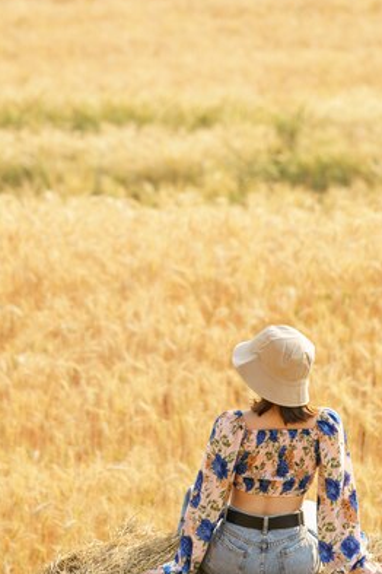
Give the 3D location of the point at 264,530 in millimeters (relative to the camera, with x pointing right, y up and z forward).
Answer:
(214, -708, 7476)

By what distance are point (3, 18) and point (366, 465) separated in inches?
1066

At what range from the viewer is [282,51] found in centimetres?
3249

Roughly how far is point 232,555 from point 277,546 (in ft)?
0.44

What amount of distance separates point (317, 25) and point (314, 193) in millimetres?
14683

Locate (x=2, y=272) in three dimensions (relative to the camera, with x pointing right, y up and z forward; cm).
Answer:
(-111, 9, 1507)

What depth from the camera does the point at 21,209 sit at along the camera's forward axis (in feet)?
57.0

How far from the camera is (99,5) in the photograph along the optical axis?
38.9 meters

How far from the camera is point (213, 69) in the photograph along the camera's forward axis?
30.5 meters

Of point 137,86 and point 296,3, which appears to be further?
point 296,3

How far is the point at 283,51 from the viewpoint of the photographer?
32488 millimetres

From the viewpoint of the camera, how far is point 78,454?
435 inches

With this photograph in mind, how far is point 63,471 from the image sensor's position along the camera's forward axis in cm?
1035

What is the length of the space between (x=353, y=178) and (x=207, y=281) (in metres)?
7.61

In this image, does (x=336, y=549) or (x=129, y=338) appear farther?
(x=129, y=338)

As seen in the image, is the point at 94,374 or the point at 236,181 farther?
the point at 236,181

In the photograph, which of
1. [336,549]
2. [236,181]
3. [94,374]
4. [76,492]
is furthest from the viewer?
[236,181]

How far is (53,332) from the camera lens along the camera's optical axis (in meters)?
13.8

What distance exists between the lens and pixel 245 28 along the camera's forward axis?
3566 cm

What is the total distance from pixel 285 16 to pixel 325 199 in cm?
1776

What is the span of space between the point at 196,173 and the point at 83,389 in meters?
10.8

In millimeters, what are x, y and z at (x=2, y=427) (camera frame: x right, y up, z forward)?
(-837, -620, 11359)

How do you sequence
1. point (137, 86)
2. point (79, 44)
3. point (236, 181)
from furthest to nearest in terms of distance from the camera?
point (79, 44), point (137, 86), point (236, 181)
